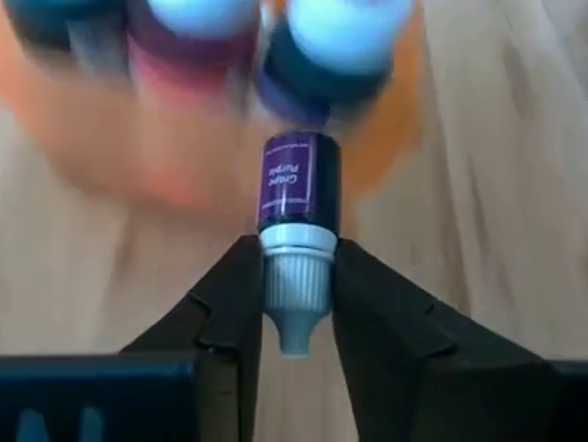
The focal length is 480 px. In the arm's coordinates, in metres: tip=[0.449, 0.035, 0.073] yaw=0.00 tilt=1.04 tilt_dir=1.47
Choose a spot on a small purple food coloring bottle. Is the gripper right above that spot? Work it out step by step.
Small purple food coloring bottle: at (299, 181)
Spot straight below the gripper: (306, 264)
Error right in the image ≈ -0.006 m
Error up in the image ≈ 0.009 m
Image right, in the arm's axes = (cos(yaw), sin(yaw)) = (cos(0.00), sin(0.00)) = (1.000, 0.000)
Image up, in the arm's axes = (-sin(yaw), cos(yaw)) = (0.000, 1.000)
Move = error right · image right + error up · image up = -0.006 · (1.000, 0.000) + 0.009 · (0.000, 1.000) = (-0.006, 0.009) m
Goal = tip + move = (0.449, 0.035) + (-0.006, 0.009) = (0.443, 0.044) m
Distance to move = √((-0.006)² + 0.009²) = 0.011 m
Lined up (within 0.02 m)? 0.011 < 0.02, so yes
